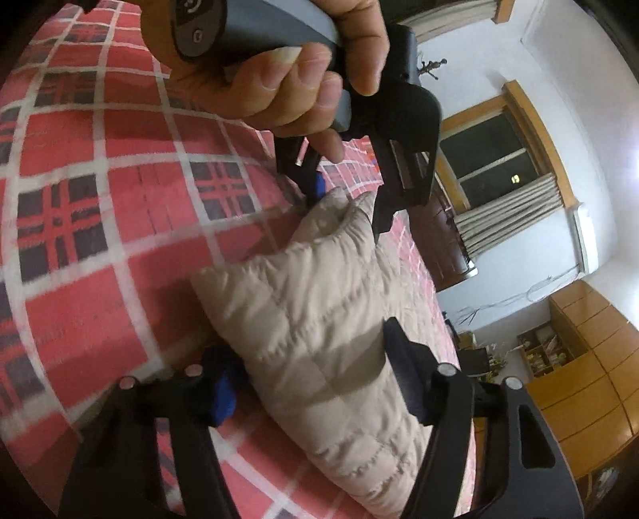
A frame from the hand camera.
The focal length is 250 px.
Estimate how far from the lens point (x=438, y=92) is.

2014 millimeters.

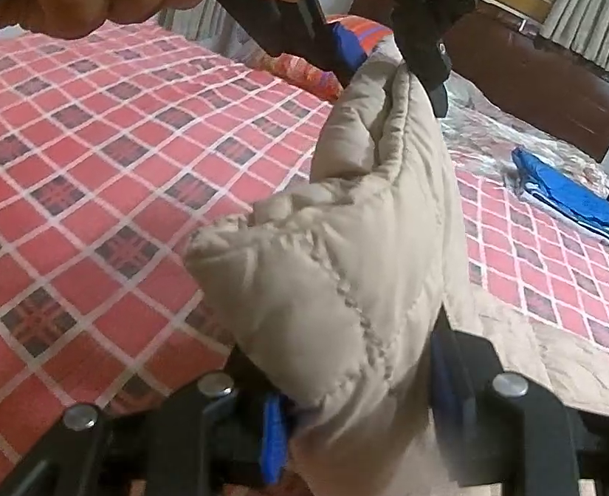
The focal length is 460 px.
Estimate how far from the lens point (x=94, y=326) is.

271 millimeters.

